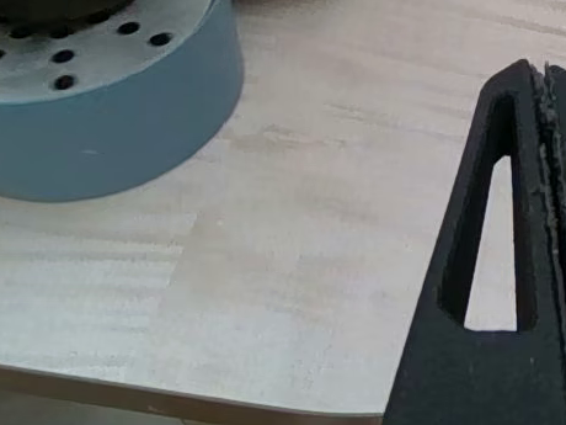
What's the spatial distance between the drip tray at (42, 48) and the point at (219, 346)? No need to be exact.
5 in

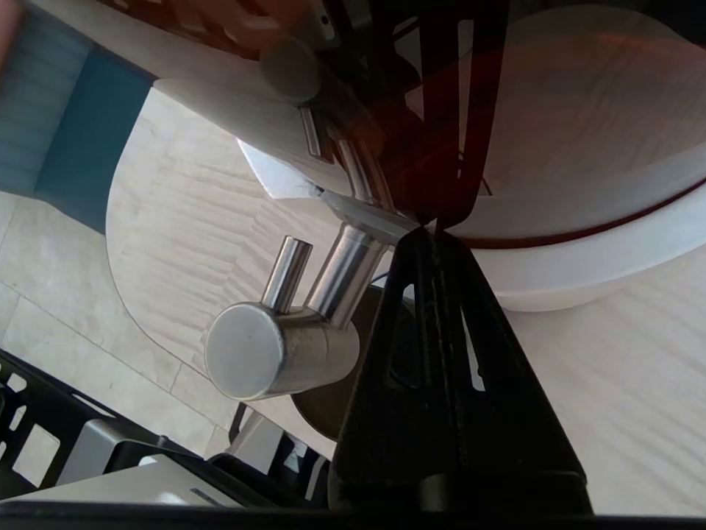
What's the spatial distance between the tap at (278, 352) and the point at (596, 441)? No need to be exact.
11 in

